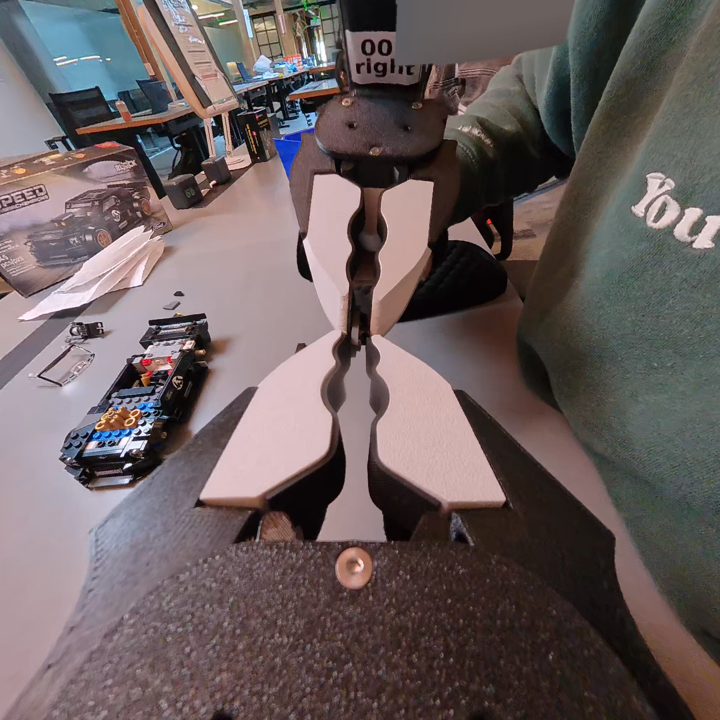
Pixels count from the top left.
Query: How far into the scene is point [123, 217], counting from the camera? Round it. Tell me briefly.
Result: It's roughly 0.54 m from the lens.
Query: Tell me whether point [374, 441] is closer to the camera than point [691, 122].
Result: Yes
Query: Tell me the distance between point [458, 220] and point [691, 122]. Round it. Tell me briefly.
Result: Around 0.18 m, point to point.
